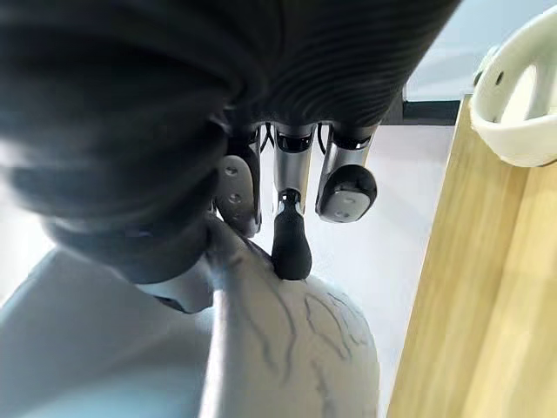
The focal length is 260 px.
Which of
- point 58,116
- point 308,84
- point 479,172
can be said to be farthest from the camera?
point 479,172

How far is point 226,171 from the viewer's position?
0.313ft

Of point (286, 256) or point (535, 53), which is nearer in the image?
point (286, 256)

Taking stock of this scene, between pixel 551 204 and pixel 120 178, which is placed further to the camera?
pixel 551 204

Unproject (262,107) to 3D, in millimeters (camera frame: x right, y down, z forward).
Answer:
(-2, -29, 68)

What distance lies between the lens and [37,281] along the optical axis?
0.12 m

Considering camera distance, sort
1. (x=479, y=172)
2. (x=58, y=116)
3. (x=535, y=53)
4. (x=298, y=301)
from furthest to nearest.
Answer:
(x=479, y=172)
(x=535, y=53)
(x=298, y=301)
(x=58, y=116)

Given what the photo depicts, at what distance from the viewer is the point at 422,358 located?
322 millimetres

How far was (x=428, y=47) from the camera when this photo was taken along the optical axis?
0.210 ft

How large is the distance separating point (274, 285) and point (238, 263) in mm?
15

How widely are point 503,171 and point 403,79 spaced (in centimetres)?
29.9

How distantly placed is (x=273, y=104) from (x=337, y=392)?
0.10m

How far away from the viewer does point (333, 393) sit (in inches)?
3.58

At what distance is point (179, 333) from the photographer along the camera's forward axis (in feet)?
0.42

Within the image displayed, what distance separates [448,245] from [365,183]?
0.26m

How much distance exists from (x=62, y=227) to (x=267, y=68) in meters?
0.05

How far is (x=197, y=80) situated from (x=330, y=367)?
9.7cm

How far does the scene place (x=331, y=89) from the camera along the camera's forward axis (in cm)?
6.5

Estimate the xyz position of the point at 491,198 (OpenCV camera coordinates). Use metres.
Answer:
(0.240, -0.023, 0.285)

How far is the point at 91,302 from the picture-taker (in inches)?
4.65

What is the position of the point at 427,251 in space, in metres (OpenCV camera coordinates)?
(0.191, 0.038, 0.320)

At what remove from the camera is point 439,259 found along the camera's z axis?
0.31m
